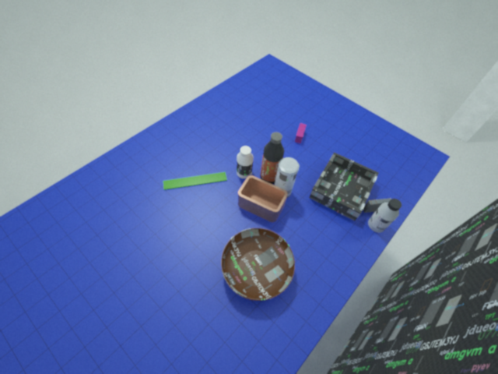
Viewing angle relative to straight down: 34°
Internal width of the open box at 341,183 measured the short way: 12.7 cm
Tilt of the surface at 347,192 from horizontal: 0°
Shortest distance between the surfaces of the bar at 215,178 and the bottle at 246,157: 3.4 cm
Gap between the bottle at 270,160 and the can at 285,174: 1.0 cm
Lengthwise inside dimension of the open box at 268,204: 11.0 cm
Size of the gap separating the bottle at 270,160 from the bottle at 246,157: 2.6 cm
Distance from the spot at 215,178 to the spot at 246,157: 12.7 cm
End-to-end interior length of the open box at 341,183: 14.6 cm
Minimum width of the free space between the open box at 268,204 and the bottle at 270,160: 3.4 cm
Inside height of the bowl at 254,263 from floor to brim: 4.7 cm
